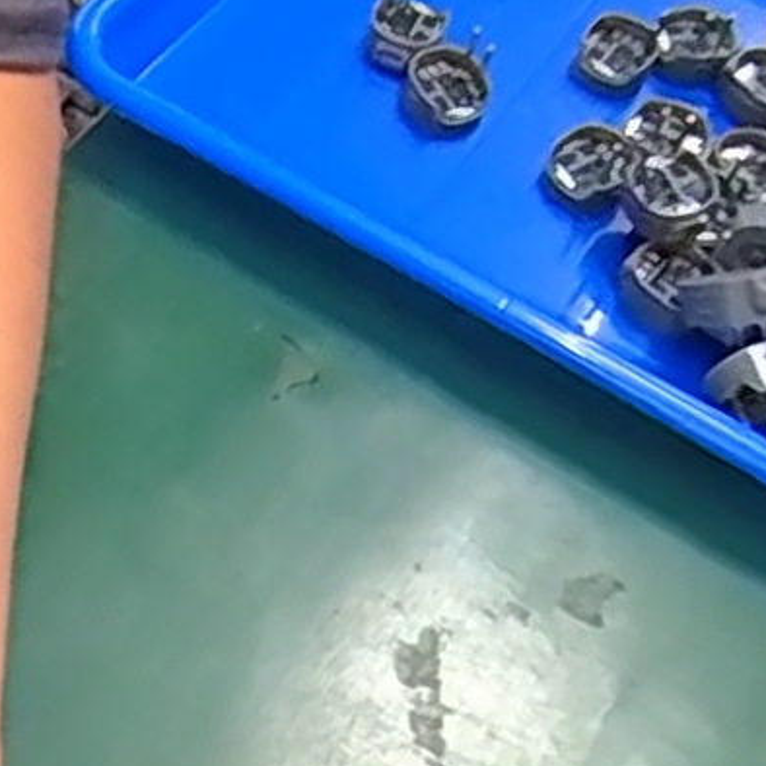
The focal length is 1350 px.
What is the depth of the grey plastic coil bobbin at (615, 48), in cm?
45.2
